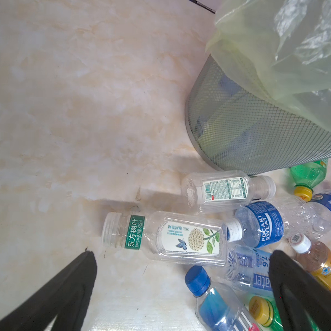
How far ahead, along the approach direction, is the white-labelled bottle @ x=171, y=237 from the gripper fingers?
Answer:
about 103 mm
